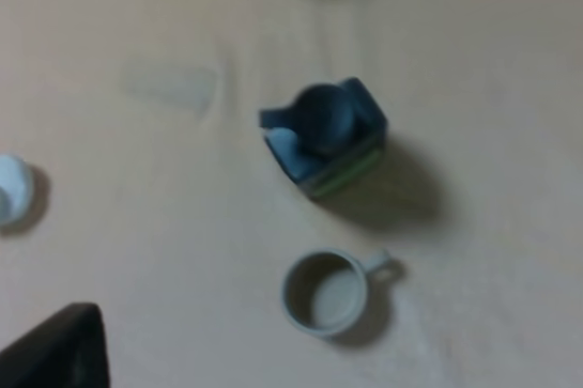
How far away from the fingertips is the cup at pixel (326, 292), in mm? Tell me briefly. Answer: From the end effector fingertips to the cup at pixel (326, 292) it is 316 mm.
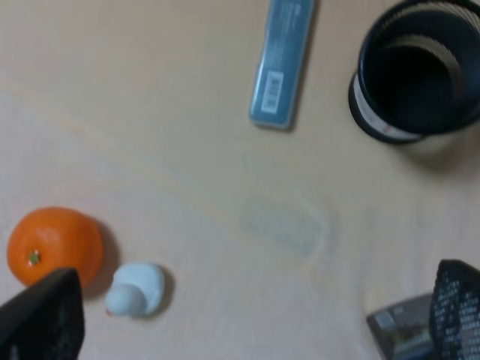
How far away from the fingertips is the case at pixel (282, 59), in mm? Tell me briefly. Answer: From the end effector fingertips to the case at pixel (282, 59) it is 278 mm.
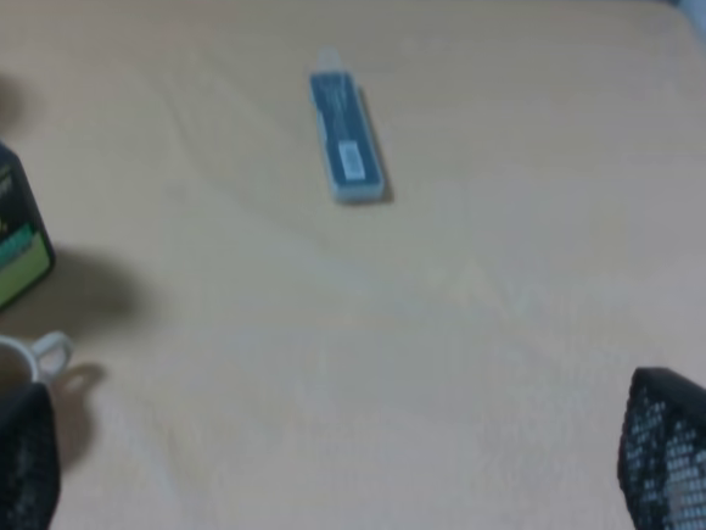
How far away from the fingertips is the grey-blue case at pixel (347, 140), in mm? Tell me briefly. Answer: From the end effector fingertips to the grey-blue case at pixel (347, 140) it is 406 mm.
